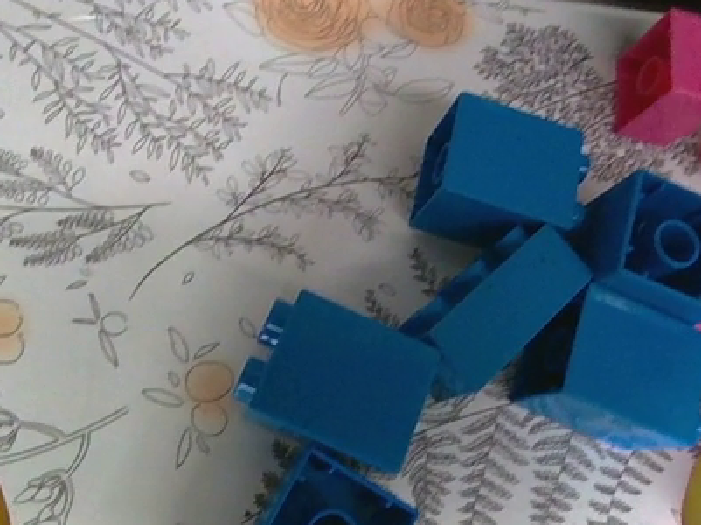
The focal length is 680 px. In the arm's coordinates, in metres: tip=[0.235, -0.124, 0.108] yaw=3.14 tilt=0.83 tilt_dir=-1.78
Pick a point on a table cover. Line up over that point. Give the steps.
Table cover: pixel (28, 177)
Spot straight below the gripper: (275, 497)
Gap right in the image ≈ -0.070 m
Gap up in the image ≈ 0.087 m
Image right, in the arm's axes = (cos(yaw), sin(yaw)) = (cos(3.14), sin(3.14)) = (-1.000, 0.002)
Image up, in the arm's axes = (-sin(yaw), cos(yaw)) = (-0.002, -1.000)
Move = gap right × image right + gap up × image up = -0.070 × (-1.000, 0.002) + 0.087 × (-0.002, -1.000) = (0.070, -0.087) m
New position = tip + move = (0.235, -0.124) + (0.070, -0.087) = (0.305, -0.211) m
Distance to move = √(0.070² + (-0.087)²) = 0.112 m
Lined up already (within 0.02 m)? 0.112 ≥ 0.02, so no
